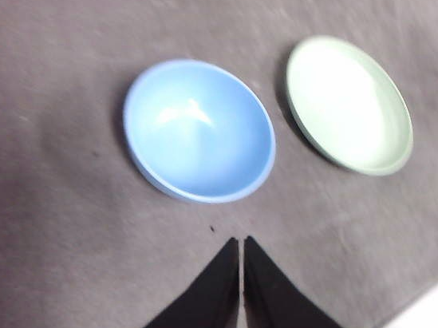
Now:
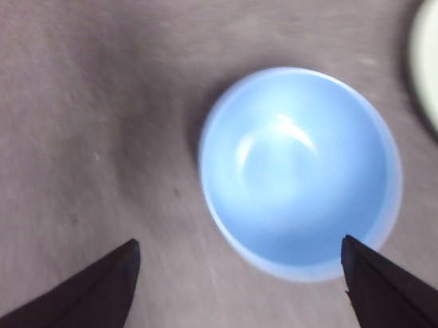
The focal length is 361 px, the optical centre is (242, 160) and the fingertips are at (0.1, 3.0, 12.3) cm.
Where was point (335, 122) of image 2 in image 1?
[232, 109]
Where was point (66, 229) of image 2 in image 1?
out of view
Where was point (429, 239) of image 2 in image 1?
[300, 209]
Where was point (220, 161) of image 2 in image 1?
[139, 124]
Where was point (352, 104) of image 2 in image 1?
[245, 98]
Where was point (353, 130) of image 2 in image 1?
[245, 117]
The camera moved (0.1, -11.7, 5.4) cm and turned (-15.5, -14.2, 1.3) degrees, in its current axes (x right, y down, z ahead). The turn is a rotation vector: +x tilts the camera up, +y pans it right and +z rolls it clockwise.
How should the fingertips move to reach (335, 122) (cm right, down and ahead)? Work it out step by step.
Same point in image 1: (232, 109)
Lens distortion: small
Corrected for the turn = (232, 109) rotated by (15.5, 14.2, -1.3) degrees = (324, -1)
Disparity in y = -1 - 122 = -123 px
Pixels from centre = -1 - 160 = -161 px
Depth = (focal length × move down - pixels from centre × move ahead) / disparity = (361 × (-11.7) - (-161) × 5.4) / (-123) = (-4223.7 - (-869.4)) / (-123) = -3354.3 / (-123) = 27.3 cm
Right of the camera = (x - centre x) × depth / focal length = (335 - 242) × 27.3 / 361 = 7.0 cm
Down from the camera = (y - centre y) × depth / focal length = (122 - 160) × 27.3 / 361 = -2.9 cm
From the fingertips = (right, down, depth) - fingertips = (7.0, -2.9, 27.3) - (0.1, 3.0, 12.3) = (6.9, -5.9, 15.0) cm
Between the fingers? no
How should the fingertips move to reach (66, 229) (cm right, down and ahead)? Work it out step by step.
Same point in image 1: out of view, so can't triangulate
Depth by eye ≈ 25.8 cm
Right of the camera ≈ -12.4 cm
Down from the camera ≈ 4.9 cm
From the fingertips = (right, down, depth) - fingertips = (-12.4, 4.9, 25.8) - (0.1, 3.0, 12.3) = (-12.5, 1.9, 13.5) cm
Between the fingers? no
